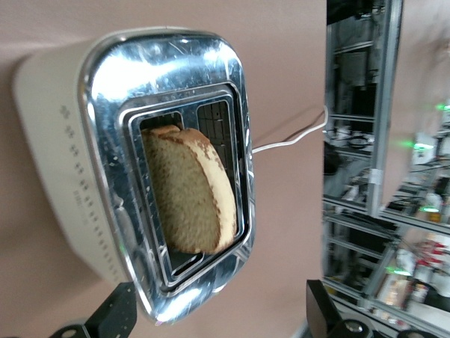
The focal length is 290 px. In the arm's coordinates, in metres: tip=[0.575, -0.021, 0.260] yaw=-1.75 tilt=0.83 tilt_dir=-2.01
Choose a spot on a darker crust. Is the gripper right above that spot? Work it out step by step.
Darker crust: pixel (188, 191)
Where the gripper would land: (146, 238)
Offset right in the image ≈ 0.031 m
Offset up in the image ≈ 0.033 m
Image right, in the arm's axes = (cos(yaw), sin(yaw)) = (cos(-1.75), sin(-1.75)) = (-0.178, -0.984)
Image up, in the arm's axes = (-sin(yaw), cos(yaw)) = (0.984, -0.178)
Move = offset right * image right + offset up * image up = 0.031 * (-0.178, -0.984) + 0.033 * (0.984, -0.178) = (0.027, -0.036) m
Goal = tip + move = (0.575, -0.021) + (0.027, -0.036) = (0.602, -0.057) m
Distance to move = sqrt(0.027^2 + (-0.036)^2) = 0.045 m
Lined up (within 0.02 m)? 0.045 >= 0.02, so no
